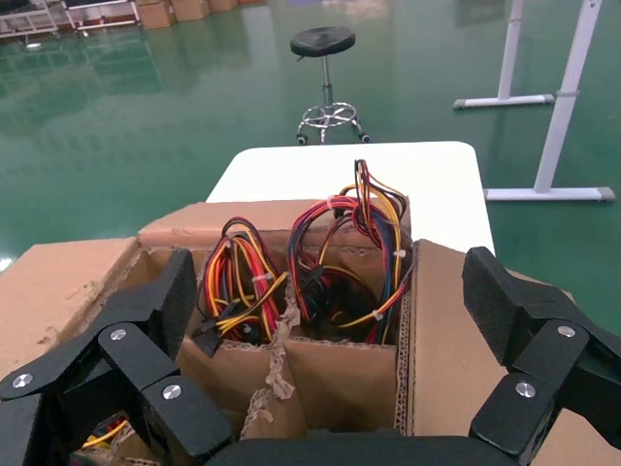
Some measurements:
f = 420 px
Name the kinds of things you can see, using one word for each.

Box, cables, table, stool, floor, gripper

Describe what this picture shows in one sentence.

An open black gripper is over a divided cardboard box holding bundles of colourful cables, with a white table and a black-seated stool beyond it on a shiny green floor.

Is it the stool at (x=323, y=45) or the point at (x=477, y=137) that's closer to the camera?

The stool at (x=323, y=45) is nearer the lens.

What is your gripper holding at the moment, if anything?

Nothing, it's open

